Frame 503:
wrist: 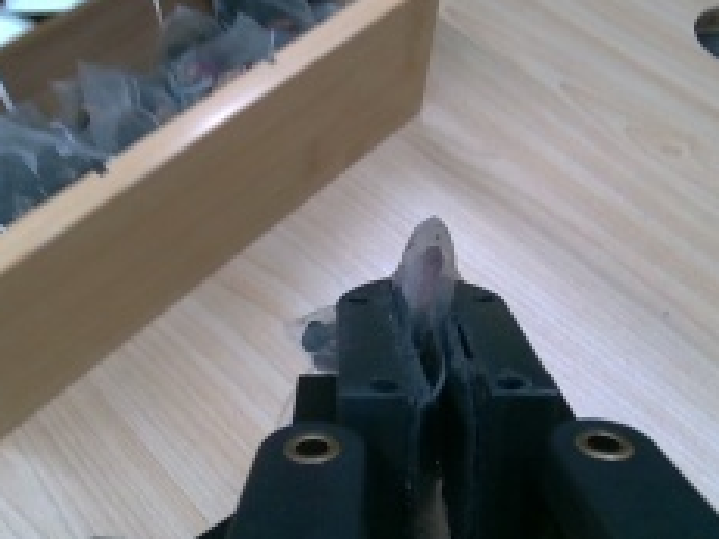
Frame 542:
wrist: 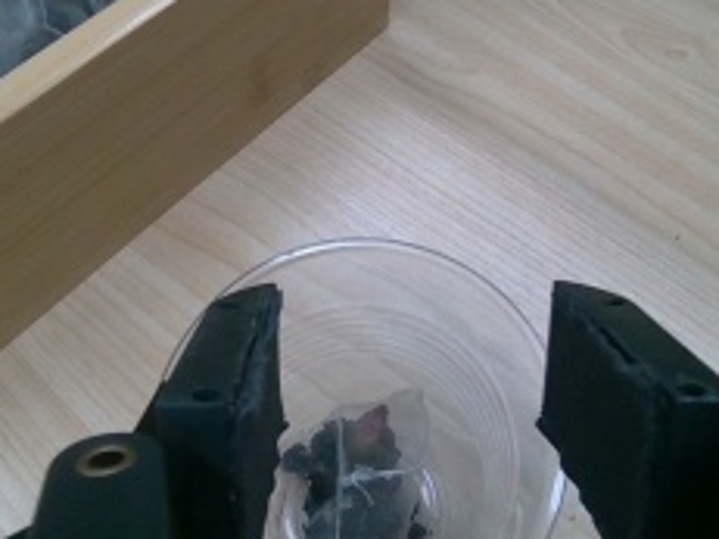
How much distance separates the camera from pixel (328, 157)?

around 10.0in

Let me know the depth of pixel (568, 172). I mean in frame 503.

around 12.2in

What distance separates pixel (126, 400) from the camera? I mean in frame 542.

around 8.2in

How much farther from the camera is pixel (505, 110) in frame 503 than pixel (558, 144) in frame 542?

2.8in

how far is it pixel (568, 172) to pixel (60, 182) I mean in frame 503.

around 8.4in

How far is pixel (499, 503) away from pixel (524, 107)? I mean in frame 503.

around 11.0in

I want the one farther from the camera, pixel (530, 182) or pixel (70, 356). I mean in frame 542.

pixel (530, 182)

